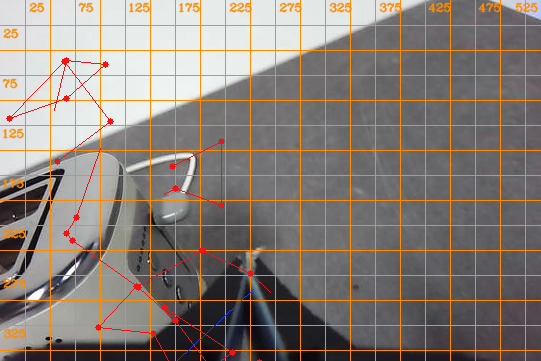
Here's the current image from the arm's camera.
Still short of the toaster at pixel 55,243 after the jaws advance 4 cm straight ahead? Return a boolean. True
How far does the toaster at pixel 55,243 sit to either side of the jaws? It's 11.7 cm to the left.
